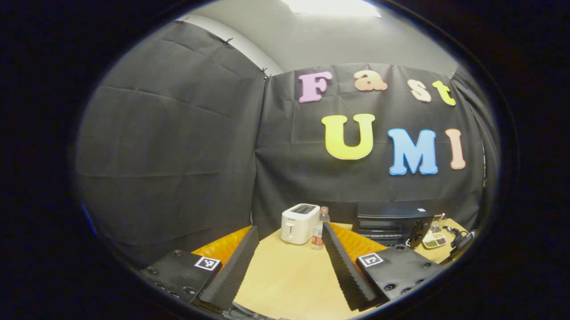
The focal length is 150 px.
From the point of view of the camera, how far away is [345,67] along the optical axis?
2.876 ft

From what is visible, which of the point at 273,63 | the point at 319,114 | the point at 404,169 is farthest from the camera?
the point at 273,63

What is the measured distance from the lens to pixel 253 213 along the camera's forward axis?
1054 mm

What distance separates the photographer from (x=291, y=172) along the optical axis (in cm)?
98.5

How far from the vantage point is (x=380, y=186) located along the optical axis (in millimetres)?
711

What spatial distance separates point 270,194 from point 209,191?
465 millimetres

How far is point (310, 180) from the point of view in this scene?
928 millimetres

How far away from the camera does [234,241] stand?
107 millimetres

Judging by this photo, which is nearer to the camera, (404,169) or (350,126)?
(404,169)

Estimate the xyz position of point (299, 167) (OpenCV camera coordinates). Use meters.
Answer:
(0.095, 0.036, 0.960)

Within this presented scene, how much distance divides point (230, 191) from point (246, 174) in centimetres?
18.1

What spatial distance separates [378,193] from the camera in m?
0.71

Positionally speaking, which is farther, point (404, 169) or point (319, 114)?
point (319, 114)

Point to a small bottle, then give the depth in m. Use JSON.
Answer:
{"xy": [319, 227], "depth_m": 0.523}

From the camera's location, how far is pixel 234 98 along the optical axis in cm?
85.1

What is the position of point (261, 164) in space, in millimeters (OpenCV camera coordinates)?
(-182, 17, 1058)

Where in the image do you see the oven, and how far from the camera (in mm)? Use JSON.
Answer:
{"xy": [392, 220], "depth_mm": 384}

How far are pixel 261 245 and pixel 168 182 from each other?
1.783 feet

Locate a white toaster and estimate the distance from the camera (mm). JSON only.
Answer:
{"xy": [299, 217], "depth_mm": 576}

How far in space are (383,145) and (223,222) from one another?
1127 mm
